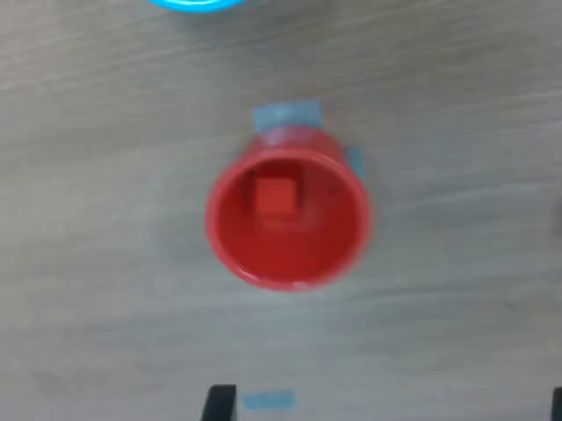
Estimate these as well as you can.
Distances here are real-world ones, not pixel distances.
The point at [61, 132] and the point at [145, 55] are 82 millimeters apart.
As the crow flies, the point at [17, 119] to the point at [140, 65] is 95 millimeters.
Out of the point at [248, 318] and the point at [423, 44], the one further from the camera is the point at [248, 318].
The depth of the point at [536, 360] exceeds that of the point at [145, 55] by 98 millimeters.
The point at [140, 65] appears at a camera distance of 340 millimeters.
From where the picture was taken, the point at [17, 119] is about 362 millimeters away.
